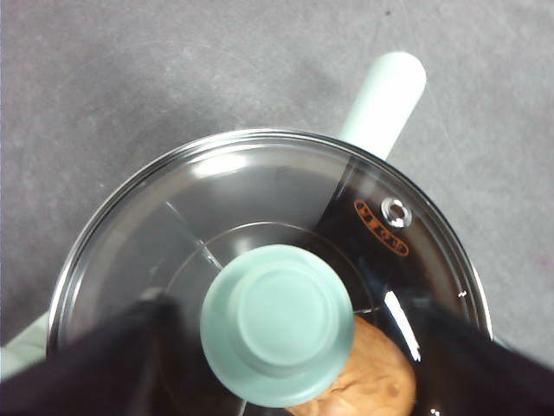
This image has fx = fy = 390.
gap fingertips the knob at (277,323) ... 0.8 in
